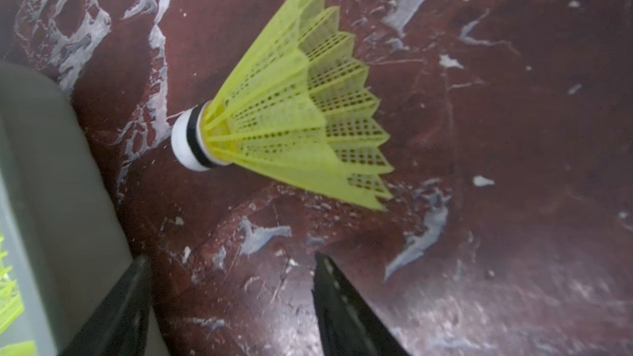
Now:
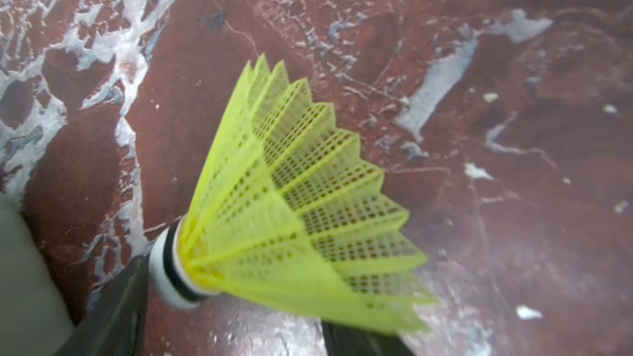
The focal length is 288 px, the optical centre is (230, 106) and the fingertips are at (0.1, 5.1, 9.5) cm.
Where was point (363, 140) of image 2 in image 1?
[355, 38]
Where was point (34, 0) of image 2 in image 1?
out of view
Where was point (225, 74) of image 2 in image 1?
out of view
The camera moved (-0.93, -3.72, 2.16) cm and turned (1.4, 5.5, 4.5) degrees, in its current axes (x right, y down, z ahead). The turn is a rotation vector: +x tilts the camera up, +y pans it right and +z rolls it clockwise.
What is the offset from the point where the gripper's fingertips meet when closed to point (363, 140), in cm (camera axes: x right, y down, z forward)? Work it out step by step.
Match in image 1: (355, 38)
Lens distortion: small
Without the rotation = (355, 38) rotated by (-1.4, -5.5, -4.5) degrees = (318, 39)
Disparity in y = 39 - 140 = -101 px
Pixels from centre = 39 - 106 = -67 px
Depth = (focal length · move down - pixels from centre · move ahead) / disparity = (288 · (-3.72) - (-67) · 2.16) / (-101) = (-1071.36 - (-144.72)) / (-101) = -926.64 / (-101) = 9.2 cm
Right of the camera = (x - centre x) · depth / focal length = (363 - 230) · 9.2 / 288 = 4.2 cm
Down from the camera = (y - centre y) · depth / focal length = (140 - 106) · 9.2 / 288 = 1.1 cm
Offset = (right, down, depth) - fingertips = (4.2, 1.1, 9.2) - (0.1, 5.1, 9.5) = (4.1, -4.0, -0.3) cm
Is that point where the fingertips would close? no
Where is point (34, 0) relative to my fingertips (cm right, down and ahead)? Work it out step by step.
Match in image 1: out of view, so can't triangulate
Estimated depth ≈ 14.2 cm
Right of the camera ≈ -9.7 cm
Down from the camera ≈ -4.9 cm
Offset = (right, down, depth) - fingertips = (-9.7, -4.9, 14.2) - (0.1, 5.1, 9.5) = (-9.8, -10.0, 4.7) cm
Is that point where the fingertips would close? no
